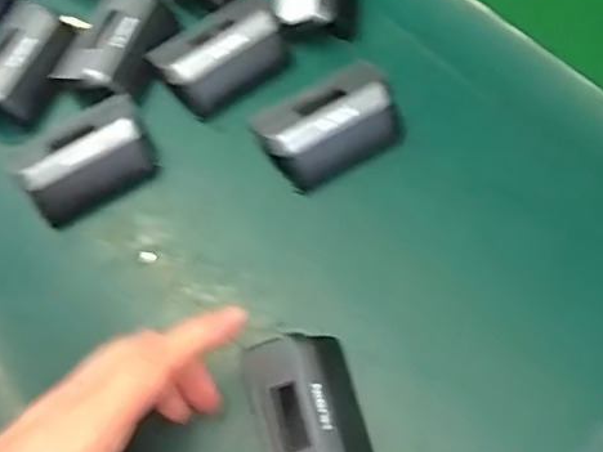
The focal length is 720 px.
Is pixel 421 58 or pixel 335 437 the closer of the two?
pixel 335 437

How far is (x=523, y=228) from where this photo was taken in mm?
370

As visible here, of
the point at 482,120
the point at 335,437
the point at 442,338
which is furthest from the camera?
the point at 482,120

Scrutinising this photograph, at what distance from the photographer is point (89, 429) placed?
27.8 centimetres

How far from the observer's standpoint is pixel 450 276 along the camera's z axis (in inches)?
14.55

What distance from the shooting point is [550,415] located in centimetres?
34.0

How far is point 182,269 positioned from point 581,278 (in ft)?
0.658

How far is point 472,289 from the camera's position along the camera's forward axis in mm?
365

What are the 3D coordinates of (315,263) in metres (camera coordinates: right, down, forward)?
(0.007, 0.019, 0.378)

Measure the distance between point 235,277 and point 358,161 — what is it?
0.093m

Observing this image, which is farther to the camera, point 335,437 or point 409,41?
point 409,41

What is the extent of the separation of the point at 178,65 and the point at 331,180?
0.106 metres

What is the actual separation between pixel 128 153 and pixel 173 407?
0.139 metres

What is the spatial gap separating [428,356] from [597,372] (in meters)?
0.077

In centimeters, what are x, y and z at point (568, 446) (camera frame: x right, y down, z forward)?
(12.2, 10.0, 33.5)

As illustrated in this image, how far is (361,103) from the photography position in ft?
1.251

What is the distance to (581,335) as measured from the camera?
13.73 inches

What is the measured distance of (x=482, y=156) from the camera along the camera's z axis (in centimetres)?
39.0

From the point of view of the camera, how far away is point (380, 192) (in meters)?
0.391

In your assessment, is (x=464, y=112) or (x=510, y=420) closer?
(x=510, y=420)

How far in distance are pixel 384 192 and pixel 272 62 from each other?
0.102m

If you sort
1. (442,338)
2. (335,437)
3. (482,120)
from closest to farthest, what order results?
(335,437), (442,338), (482,120)

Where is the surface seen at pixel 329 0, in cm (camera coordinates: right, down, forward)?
(1.6, -13.0, 41.2)
